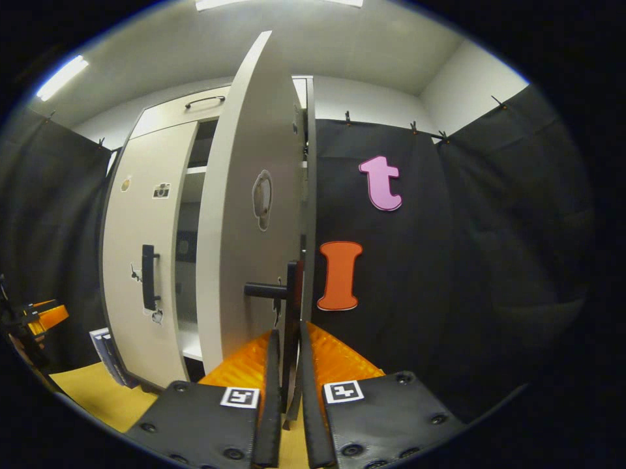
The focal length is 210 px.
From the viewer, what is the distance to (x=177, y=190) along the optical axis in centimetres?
35.5

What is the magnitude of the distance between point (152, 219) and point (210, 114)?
324 mm

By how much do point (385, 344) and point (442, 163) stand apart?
3.428 feet

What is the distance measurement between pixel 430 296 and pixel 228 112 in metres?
0.970

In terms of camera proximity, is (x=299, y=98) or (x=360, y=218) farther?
(x=360, y=218)

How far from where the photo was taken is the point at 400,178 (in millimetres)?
894

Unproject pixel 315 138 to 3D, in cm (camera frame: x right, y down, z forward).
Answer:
(1.0, -21.8, 37.8)

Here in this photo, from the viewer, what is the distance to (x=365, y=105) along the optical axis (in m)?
1.673

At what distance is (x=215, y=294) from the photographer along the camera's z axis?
0.094 meters

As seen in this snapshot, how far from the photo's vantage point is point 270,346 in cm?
10.2

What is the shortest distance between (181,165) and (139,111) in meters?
2.179

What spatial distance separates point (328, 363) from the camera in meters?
0.085

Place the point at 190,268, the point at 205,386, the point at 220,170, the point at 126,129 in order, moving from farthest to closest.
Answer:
the point at 126,129, the point at 190,268, the point at 220,170, the point at 205,386

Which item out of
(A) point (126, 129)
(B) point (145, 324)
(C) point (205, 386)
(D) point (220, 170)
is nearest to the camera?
(C) point (205, 386)

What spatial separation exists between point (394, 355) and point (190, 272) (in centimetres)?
96.4

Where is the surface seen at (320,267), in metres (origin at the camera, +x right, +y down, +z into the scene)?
(0.033, 0.153, 0.846)

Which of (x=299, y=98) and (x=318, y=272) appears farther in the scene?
(x=318, y=272)

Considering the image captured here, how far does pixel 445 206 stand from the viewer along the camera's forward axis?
840mm

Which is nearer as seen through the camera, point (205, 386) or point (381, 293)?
point (205, 386)

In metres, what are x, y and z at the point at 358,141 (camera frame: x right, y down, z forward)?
(0.242, -0.526, 0.939)

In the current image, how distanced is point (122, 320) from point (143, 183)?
405 mm

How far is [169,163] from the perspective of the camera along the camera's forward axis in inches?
14.36

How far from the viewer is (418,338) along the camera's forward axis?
752 mm
